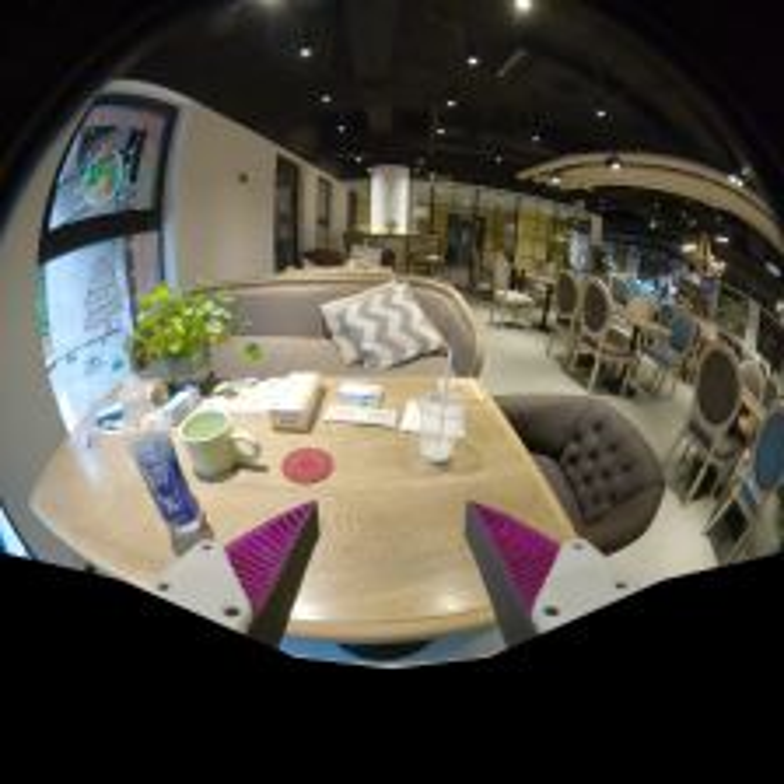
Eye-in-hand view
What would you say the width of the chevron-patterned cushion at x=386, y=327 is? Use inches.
14.0 in
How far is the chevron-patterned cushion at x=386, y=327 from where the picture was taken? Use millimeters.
1403 mm
